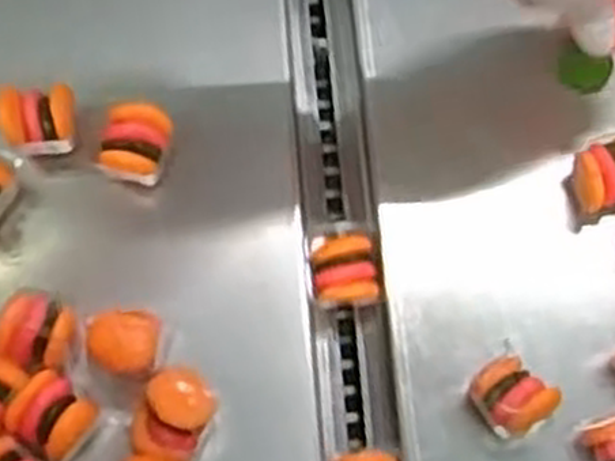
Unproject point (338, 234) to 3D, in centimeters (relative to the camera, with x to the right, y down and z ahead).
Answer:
(1.4, 0.2, 51.2)

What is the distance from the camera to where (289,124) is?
1.723ft

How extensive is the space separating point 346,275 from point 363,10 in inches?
5.51

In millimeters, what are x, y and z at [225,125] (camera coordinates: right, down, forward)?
(-40, -51, 527)

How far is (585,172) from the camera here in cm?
49.8

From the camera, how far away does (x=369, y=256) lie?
0.504 meters

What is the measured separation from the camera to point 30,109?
50.3 cm

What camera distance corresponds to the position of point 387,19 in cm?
54.5

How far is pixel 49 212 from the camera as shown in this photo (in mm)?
516

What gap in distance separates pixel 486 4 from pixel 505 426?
215 millimetres

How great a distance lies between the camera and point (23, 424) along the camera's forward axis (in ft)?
1.512

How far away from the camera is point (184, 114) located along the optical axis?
0.531m

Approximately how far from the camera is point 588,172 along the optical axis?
497 millimetres

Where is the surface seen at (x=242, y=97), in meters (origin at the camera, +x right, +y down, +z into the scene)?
(-0.031, -0.065, 0.531)

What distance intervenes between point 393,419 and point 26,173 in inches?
8.13
